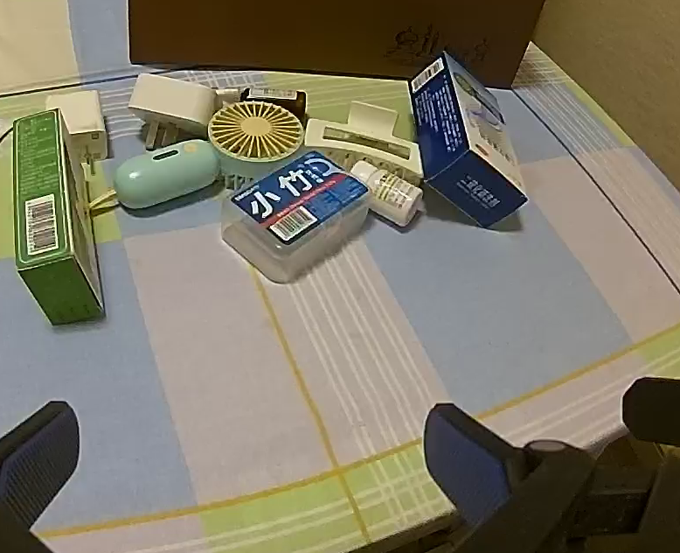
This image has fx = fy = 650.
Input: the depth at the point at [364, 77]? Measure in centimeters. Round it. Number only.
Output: 54
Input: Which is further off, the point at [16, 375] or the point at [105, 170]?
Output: point at [105, 170]
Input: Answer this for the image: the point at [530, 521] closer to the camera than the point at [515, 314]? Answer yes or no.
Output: yes
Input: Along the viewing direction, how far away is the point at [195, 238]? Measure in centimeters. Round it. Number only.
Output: 39
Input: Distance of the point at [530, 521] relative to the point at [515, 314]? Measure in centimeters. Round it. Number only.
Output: 34
